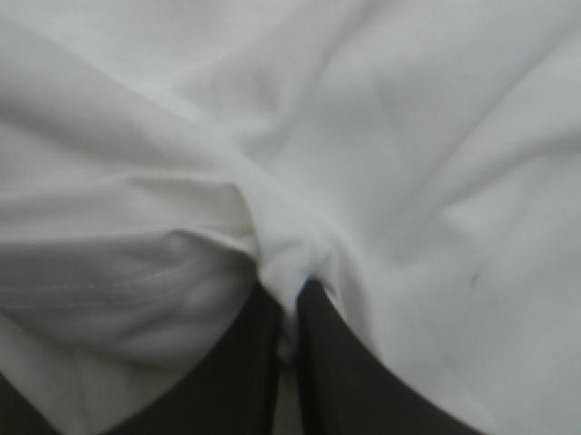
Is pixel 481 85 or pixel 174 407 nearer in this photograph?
pixel 174 407

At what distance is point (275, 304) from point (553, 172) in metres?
0.097

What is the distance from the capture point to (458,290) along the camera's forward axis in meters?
0.135

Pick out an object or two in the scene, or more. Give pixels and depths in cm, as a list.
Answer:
- T-shirt [408, 136]: 12.8 cm

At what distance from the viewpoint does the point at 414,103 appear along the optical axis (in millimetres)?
127

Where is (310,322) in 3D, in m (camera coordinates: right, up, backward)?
(0.005, -0.026, -0.093)

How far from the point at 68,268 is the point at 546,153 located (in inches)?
5.31

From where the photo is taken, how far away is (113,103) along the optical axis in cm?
10.8

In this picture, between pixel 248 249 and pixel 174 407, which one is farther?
pixel 248 249

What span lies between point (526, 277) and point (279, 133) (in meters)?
0.089

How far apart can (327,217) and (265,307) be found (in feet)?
0.120

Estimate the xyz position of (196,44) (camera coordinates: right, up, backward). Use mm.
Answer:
(-24, 40, -121)

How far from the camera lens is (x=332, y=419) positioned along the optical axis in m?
0.061

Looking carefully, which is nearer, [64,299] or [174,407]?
[174,407]

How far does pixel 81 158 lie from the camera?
4.30 inches

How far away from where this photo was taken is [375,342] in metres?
0.130

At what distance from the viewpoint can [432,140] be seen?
0.129 m

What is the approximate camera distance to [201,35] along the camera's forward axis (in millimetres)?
121
